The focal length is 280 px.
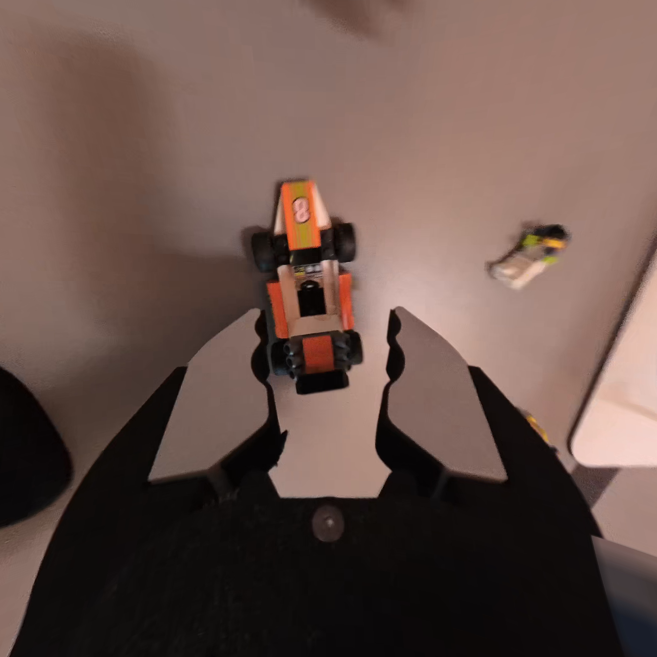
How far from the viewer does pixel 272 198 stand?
5.98 inches

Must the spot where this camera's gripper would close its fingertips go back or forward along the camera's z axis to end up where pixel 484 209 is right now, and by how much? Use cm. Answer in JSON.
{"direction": "forward", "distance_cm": 2.0}

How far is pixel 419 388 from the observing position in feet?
0.270

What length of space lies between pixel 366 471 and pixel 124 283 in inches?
8.46

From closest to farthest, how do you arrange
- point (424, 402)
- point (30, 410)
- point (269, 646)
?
1. point (269, 646)
2. point (424, 402)
3. point (30, 410)

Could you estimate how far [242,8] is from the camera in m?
0.124

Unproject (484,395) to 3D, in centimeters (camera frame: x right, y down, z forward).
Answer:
(4.6, 1.9, 8.0)

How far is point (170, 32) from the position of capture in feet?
0.409

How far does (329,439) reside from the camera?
21.0 cm

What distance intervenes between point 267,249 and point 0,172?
5.31 inches

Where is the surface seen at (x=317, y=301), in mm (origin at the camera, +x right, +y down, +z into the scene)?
(-7, -16, 163)

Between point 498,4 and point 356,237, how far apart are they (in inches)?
4.89

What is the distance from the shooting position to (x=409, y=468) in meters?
0.069

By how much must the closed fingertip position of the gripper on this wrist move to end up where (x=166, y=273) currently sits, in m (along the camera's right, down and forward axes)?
(-0.094, -0.023, 0.016)

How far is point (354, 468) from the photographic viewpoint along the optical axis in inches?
8.70

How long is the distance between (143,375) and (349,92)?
20.3cm

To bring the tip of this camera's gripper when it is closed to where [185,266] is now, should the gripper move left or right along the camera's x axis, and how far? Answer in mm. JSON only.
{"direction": "left", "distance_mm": 82}

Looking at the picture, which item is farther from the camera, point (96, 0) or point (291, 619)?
point (96, 0)

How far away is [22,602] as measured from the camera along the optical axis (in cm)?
23.1

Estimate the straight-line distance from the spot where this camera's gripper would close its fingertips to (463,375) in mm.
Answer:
75

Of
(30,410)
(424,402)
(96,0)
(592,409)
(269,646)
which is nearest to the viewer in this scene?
(269,646)

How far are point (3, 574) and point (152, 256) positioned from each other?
0.292 meters

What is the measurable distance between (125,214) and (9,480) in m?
0.184

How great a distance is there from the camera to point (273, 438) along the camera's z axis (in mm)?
74

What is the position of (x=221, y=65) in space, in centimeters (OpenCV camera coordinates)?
(-5.1, -12.4, 13.0)

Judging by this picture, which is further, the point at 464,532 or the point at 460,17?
the point at 460,17

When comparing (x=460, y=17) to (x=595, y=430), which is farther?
(x=595, y=430)
